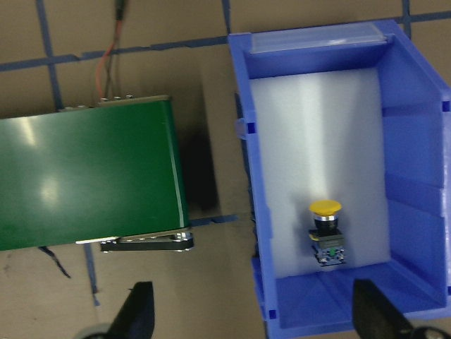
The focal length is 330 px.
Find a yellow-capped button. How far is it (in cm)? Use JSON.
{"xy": [321, 207], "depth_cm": 40.6}
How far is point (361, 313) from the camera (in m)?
0.136
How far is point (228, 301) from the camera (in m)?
0.478
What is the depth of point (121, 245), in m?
0.406
